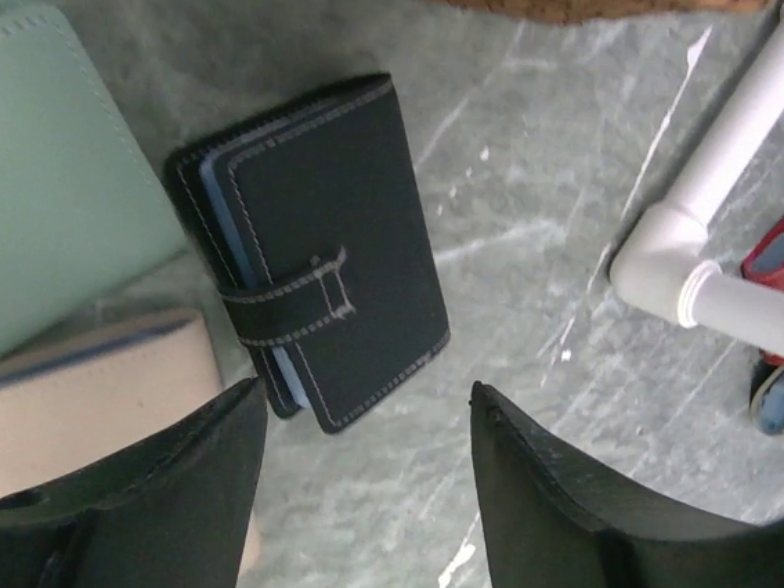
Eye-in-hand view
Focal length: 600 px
How wide does the card holder at x=292, y=187 measure in mm? Tell me briefly. -> It measures about 74 mm.
How long do you think the card holder at x=292, y=187 is in mm? Tell me briefly. -> Around 106 mm, longest side.
